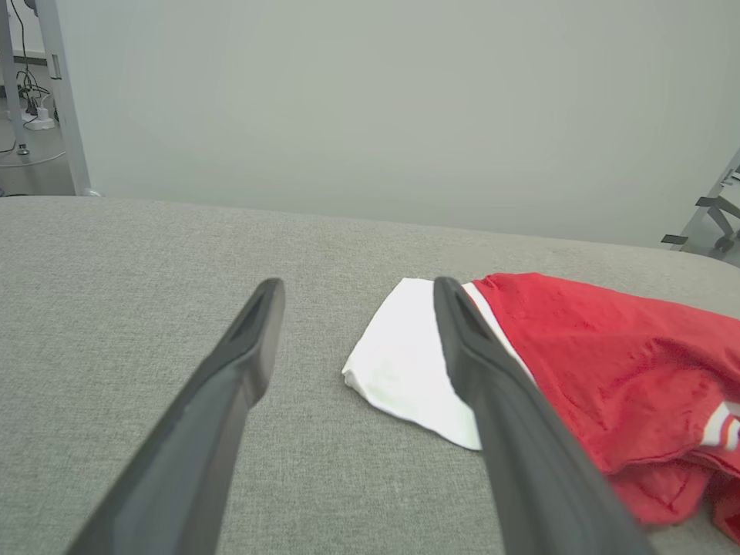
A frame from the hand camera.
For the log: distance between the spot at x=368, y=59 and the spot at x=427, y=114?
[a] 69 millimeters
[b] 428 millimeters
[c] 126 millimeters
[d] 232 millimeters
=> c
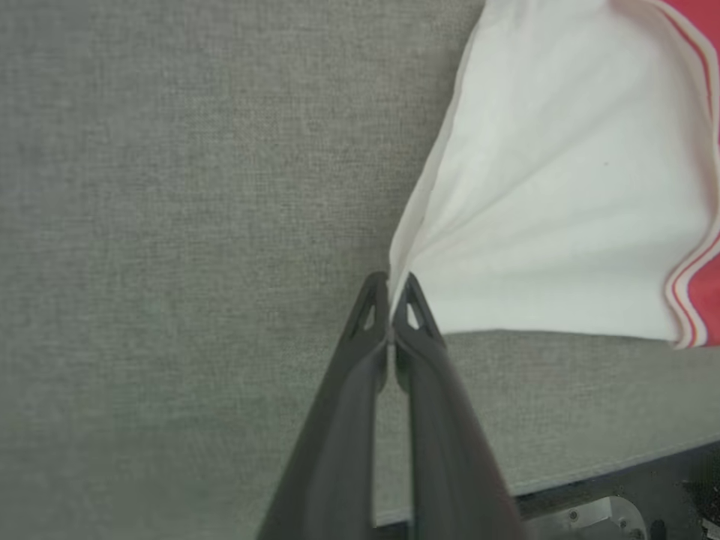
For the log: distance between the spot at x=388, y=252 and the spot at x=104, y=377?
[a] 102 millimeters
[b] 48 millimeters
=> a
